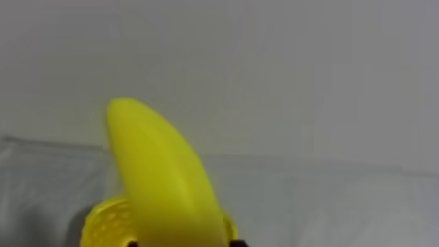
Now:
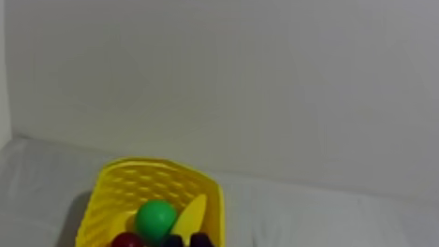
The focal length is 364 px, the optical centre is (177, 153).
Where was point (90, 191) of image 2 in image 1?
[90, 208]
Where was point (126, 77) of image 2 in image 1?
[112, 72]
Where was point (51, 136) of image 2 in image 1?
[39, 135]
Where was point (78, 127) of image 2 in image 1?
[67, 126]
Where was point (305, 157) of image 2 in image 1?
[347, 146]
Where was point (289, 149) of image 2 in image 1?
[328, 138]
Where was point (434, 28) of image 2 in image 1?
out of view
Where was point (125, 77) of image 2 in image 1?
[111, 72]
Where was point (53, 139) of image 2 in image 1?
[43, 138]
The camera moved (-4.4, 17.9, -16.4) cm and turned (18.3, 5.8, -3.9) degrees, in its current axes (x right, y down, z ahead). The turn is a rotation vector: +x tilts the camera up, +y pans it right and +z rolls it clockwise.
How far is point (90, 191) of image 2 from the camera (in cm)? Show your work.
In image 1: (90, 208)
Lens distortion: small
With the camera's turn undone = (90, 208) rotated by (-18.3, -5.8, 3.9) degrees = (29, 333)
Parallax in y = 333 − 191 = 142 px
Pixels from centre = 333 − 153 = 180 px
Depth = (focal length × move down − pixels from centre × move ahead) ÷ parallax = (364 × 17.9 − 180 × (-16.4)) ÷ 142 = (6515.6 − (-2952)) ÷ 142 = 9467.6 ÷ 142 = 66.7 cm
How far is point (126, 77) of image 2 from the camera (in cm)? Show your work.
In image 1: (112, 72)
Lens distortion: small
With the camera's turn undone = (112, 72) rotated by (-18.3, -5.8, 3.9) degrees = (76, 184)
Parallax in y = 184 − 77 = 107 px
Pixels from centre = 184 − 153 = 31 px
Depth = (focal length × move down − pixels from centre × move ahead) ÷ parallax = (364 × 17.9 − 31 × (-16.4)) ÷ 107 = (6515.6 − (-508.4)) ÷ 107 = 7024 ÷ 107 = 65.6 cm
